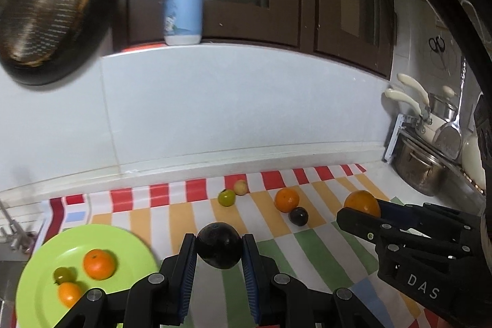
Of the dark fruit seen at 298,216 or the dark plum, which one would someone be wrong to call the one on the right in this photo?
the dark plum
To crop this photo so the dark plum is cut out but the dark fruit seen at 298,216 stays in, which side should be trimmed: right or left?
left
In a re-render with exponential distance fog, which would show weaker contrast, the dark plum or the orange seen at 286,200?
the orange
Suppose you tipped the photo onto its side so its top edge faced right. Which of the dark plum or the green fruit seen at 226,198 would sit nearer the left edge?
the dark plum
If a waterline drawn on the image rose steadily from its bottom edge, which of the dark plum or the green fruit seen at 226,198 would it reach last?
the green fruit
